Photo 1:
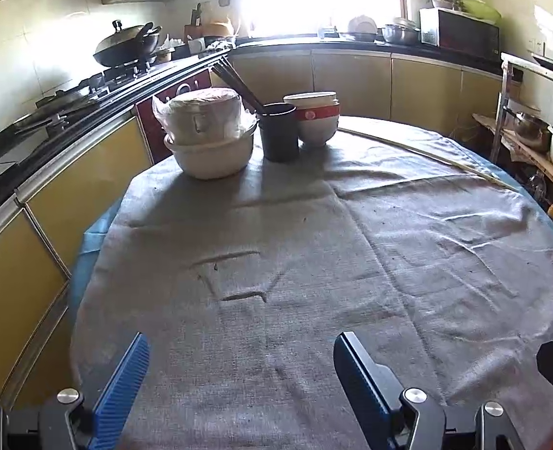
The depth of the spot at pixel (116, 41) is 92cm.
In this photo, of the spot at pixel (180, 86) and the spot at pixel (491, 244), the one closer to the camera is the spot at pixel (491, 244).
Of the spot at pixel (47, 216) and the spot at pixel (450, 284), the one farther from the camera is the spot at pixel (47, 216).
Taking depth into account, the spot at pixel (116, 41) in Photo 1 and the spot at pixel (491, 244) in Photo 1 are 134cm apart.
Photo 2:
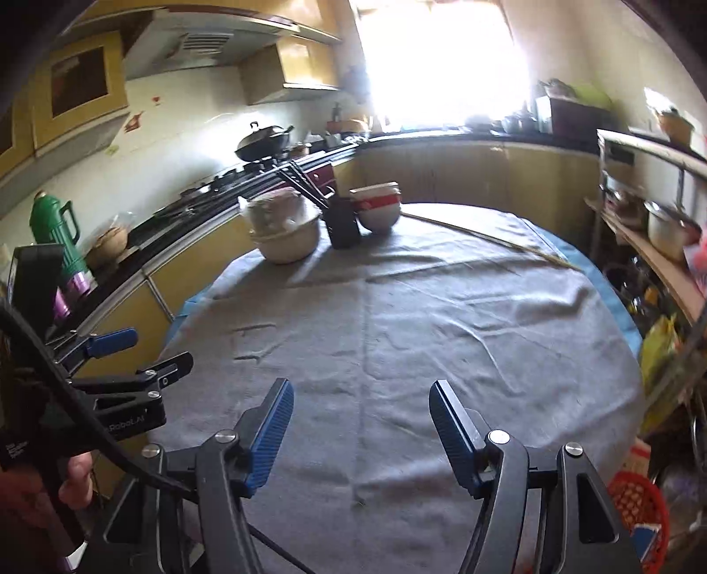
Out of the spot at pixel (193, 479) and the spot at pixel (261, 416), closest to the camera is the spot at pixel (193, 479).
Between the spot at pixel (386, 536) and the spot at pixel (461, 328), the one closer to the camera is the spot at pixel (386, 536).
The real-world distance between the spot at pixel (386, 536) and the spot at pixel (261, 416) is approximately 17cm.
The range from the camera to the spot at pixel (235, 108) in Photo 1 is 51cm.
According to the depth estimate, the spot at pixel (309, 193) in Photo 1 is 50cm from the camera.
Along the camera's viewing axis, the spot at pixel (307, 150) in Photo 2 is 152cm out.
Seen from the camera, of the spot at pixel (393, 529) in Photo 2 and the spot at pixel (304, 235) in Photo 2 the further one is the spot at pixel (304, 235) in Photo 2.
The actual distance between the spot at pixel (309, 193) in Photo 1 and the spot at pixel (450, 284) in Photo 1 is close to 27cm.
